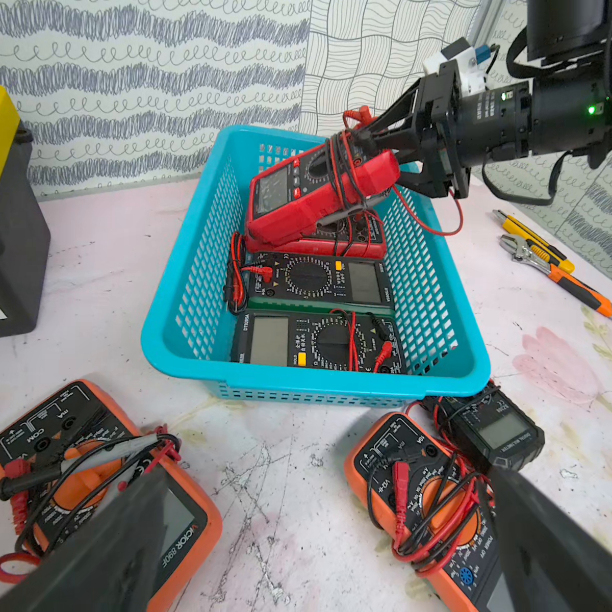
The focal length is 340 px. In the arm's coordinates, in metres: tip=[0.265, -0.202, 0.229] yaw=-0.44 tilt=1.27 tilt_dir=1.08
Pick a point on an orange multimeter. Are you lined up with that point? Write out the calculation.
Orange multimeter: at (79, 417)
Going straight down, the gripper lands at: (287, 600)
Error right in the image ≈ -0.169 m
Error up in the image ≈ 0.095 m
Image right, in the arm's axes = (cos(yaw), sin(yaw)) = (cos(-0.44), sin(-0.44)) = (0.905, -0.426)
Image up, in the arm's axes = (-sin(yaw), cos(yaw)) = (0.426, 0.905)
Move = error right × image right + error up × image up = -0.169 × (0.905, -0.426) + 0.095 × (0.426, 0.905) = (-0.112, 0.158) m
Target = tip + move = (0.265, -0.202) + (-0.112, 0.158) = (0.153, -0.044) m
Length of the move = √((-0.112)² + 0.158²) = 0.194 m
Lined up (within 0.02 m)? 0.194 ≥ 0.02, so no
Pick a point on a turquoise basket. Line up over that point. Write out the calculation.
Turquoise basket: at (188, 332)
Going straight down, the gripper lands at: (287, 600)
Error right in the image ≈ -0.098 m
Error up in the image ≈ 0.153 m
Image right, in the arm's axes = (cos(yaw), sin(yaw)) = (cos(-0.44), sin(-0.44)) = (0.905, -0.426)
Image up, in the arm's axes = (-sin(yaw), cos(yaw)) = (0.426, 0.905)
Move = error right × image right + error up × image up = -0.098 × (0.905, -0.426) + 0.153 × (0.426, 0.905) = (-0.024, 0.180) m
Target = tip + move = (0.265, -0.202) + (-0.024, 0.180) = (0.241, -0.022) m
Length of the move = √((-0.024)² + 0.180²) = 0.182 m
Lined up already (within 0.02 m)? 0.182 ≥ 0.02, so no
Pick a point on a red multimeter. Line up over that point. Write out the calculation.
Red multimeter: at (293, 192)
Going straight down, the gripper lands at: (287, 600)
Error right in the image ≈ -0.025 m
Error up in the image ≈ 0.302 m
Image right, in the arm's axes = (cos(yaw), sin(yaw)) = (cos(-0.44), sin(-0.44)) = (0.905, -0.426)
Image up, in the arm's axes = (-sin(yaw), cos(yaw)) = (0.426, 0.905)
Move = error right × image right + error up × image up = -0.025 × (0.905, -0.426) + 0.302 × (0.426, 0.905) = (0.106, 0.284) m
Target = tip + move = (0.265, -0.202) + (0.106, 0.284) = (0.371, 0.082) m
Length of the move = √(0.106² + 0.284²) = 0.303 m
Lined up already (within 0.02 m)? 0.303 ≥ 0.02, so no
